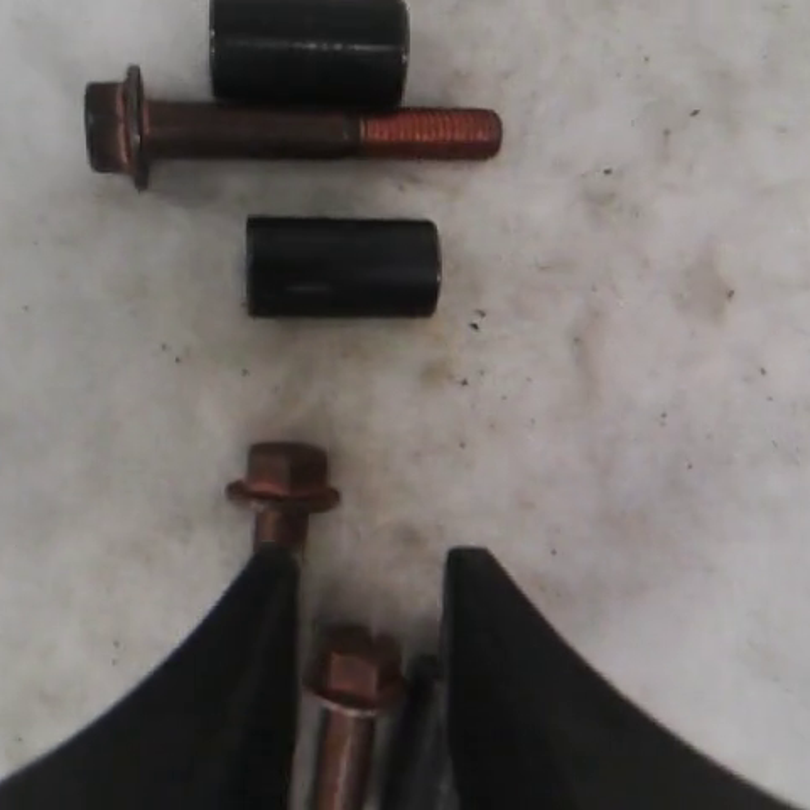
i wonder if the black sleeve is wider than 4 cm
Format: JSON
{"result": false}
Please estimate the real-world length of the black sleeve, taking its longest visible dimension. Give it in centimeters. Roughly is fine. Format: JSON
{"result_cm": 3}
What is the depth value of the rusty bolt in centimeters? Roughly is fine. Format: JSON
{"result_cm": 15}
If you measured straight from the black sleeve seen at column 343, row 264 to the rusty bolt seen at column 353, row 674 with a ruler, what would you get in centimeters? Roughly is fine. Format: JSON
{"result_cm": 7}
